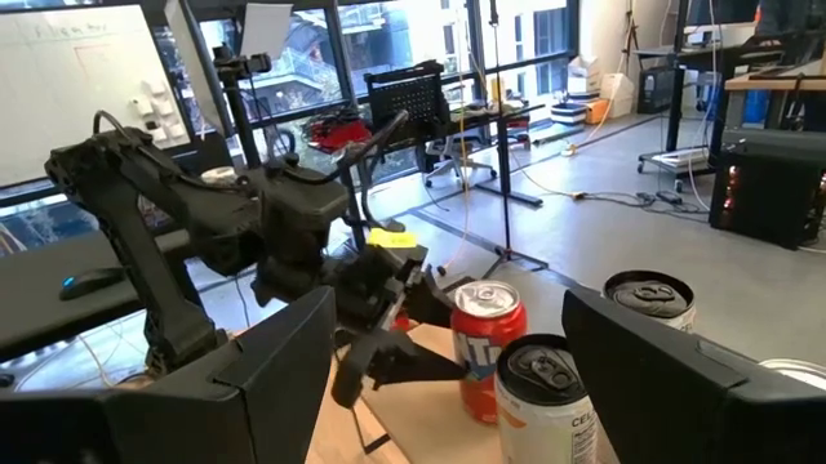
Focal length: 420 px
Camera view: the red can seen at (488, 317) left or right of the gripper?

right

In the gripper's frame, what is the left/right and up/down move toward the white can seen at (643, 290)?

right 13.8 cm, down 8.0 cm

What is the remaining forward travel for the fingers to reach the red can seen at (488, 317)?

roughly 19.6 cm

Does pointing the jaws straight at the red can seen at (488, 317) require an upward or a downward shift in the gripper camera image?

down

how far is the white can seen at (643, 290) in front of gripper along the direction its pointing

roughly 15.2 cm

